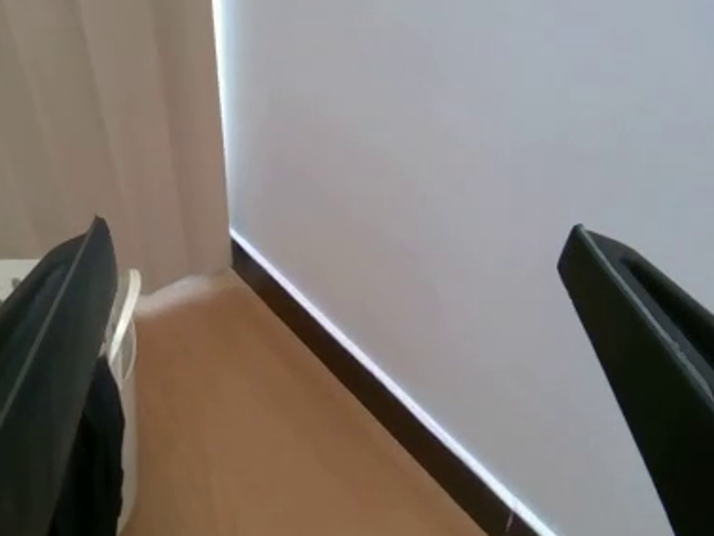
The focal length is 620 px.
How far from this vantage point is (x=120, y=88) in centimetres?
100.8

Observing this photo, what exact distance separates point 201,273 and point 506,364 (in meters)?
0.765

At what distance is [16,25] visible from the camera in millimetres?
866

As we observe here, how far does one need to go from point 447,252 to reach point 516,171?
6.09 inches

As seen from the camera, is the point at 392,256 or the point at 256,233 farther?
the point at 256,233

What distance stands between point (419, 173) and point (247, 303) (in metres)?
0.625

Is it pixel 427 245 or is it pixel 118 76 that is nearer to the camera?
pixel 427 245

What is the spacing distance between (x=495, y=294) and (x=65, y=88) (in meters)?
0.738

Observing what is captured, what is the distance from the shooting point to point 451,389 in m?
0.843

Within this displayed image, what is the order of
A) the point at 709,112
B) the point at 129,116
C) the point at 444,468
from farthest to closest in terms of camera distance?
1. the point at 129,116
2. the point at 444,468
3. the point at 709,112

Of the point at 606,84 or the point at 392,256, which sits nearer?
the point at 606,84

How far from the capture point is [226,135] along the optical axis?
1.166m

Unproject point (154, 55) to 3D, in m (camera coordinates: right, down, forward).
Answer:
(-0.343, -0.361, 1.022)

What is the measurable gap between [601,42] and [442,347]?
427 millimetres

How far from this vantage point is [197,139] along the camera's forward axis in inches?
44.85

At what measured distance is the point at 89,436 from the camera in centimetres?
58.6

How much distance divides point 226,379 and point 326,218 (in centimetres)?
35.7

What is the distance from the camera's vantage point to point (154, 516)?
2.832 ft

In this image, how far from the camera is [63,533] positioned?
1.887ft

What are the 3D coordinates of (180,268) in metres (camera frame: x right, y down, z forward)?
(-0.369, 0.000, 1.269)

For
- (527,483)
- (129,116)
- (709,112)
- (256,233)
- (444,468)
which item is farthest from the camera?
(256,233)

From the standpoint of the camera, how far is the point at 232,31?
1.028 metres

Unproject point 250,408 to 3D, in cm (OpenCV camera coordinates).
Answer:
(-18.1, 24.0, 104.1)
